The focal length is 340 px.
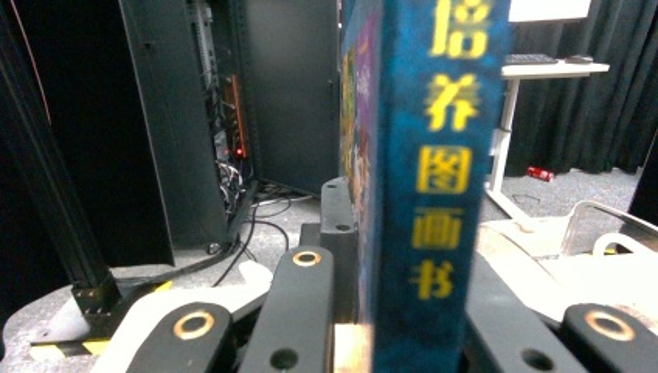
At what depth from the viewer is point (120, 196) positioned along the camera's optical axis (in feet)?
3.775

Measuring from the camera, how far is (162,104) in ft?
4.011

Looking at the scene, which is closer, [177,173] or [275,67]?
[177,173]

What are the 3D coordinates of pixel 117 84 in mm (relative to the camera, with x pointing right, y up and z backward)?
(-639, 309, -1003)

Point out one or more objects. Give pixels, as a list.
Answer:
- blue book (422,193)

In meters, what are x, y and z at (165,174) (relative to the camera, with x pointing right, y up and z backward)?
(-0.656, 0.051, -1.335)

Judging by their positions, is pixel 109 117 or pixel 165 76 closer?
pixel 109 117

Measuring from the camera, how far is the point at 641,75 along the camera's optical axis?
1.939m

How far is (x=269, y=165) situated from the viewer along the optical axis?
1928 millimetres

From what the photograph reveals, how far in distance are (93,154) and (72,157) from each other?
68 millimetres

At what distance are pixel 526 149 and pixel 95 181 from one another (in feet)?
7.342

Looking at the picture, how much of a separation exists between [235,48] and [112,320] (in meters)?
1.277

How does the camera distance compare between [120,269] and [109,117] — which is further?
[120,269]

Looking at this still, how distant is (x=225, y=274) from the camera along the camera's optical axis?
4.639 ft

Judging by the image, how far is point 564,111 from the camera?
198.6 centimetres

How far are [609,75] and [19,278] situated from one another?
2.913 metres

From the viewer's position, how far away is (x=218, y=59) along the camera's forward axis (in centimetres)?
166.9

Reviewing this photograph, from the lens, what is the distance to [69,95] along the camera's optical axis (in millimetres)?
999
